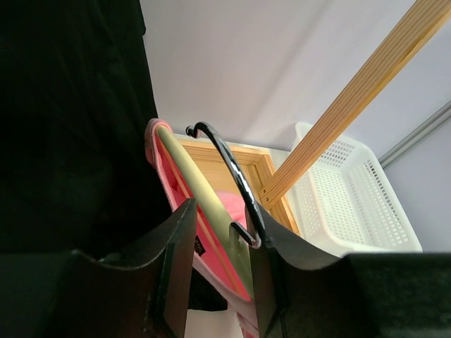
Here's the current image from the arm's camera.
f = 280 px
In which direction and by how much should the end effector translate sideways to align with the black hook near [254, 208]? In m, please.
0.014 meters right
